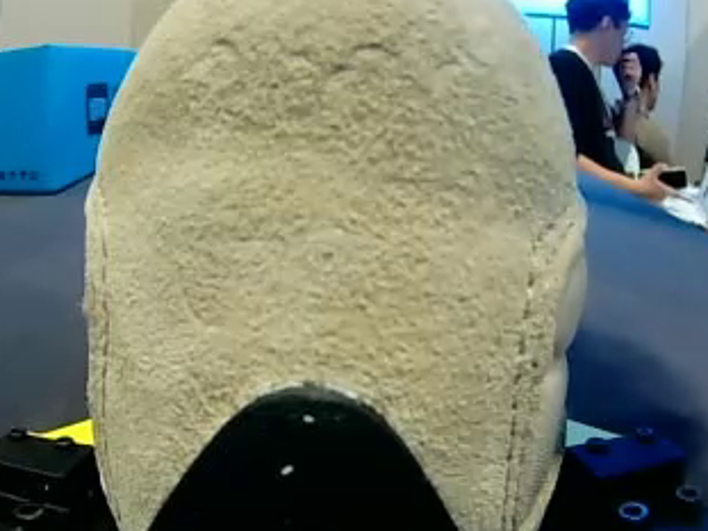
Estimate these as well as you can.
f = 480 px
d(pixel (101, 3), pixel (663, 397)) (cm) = 291.9
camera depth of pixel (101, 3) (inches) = 84.0
